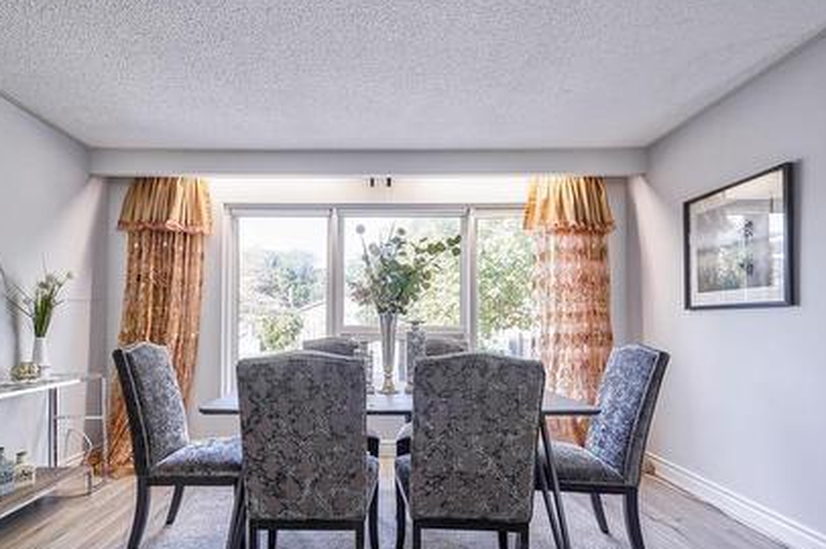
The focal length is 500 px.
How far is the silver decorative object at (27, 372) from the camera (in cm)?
282.8
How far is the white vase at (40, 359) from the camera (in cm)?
294.4
